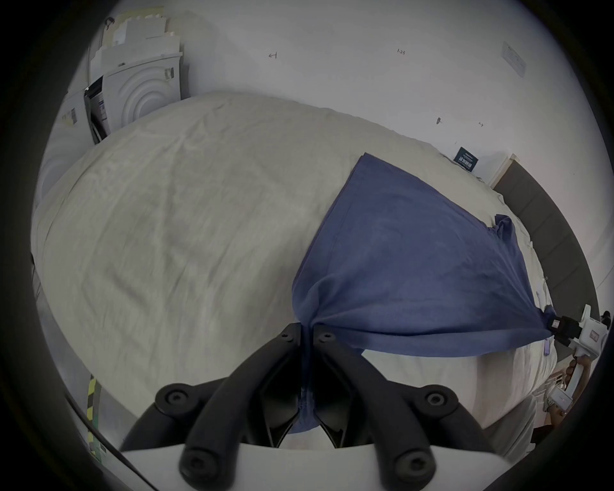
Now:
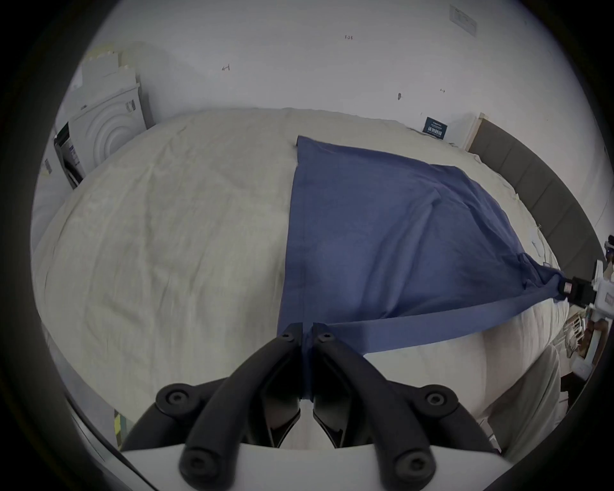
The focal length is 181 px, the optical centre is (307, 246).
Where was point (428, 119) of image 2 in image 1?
[461, 149]
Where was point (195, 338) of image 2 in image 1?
[208, 335]
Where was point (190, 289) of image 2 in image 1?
[209, 280]
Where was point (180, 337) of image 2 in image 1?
[190, 331]
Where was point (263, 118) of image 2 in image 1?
[302, 113]
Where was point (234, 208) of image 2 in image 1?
[267, 202]
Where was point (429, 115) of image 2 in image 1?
[463, 146]
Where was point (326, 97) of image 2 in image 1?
[367, 106]
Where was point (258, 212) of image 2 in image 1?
[293, 213]
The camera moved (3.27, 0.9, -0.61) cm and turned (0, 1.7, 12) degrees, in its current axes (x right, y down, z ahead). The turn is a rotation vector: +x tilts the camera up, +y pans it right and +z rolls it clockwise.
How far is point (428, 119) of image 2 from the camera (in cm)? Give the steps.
Match in image 1: (461, 149)
Lens distortion: too large to triangulate
Estimated depth: about 77.5 cm
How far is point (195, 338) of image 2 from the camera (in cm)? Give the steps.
Match in image 1: (208, 335)
Lens distortion: too large to triangulate
Estimated depth: about 13.8 cm
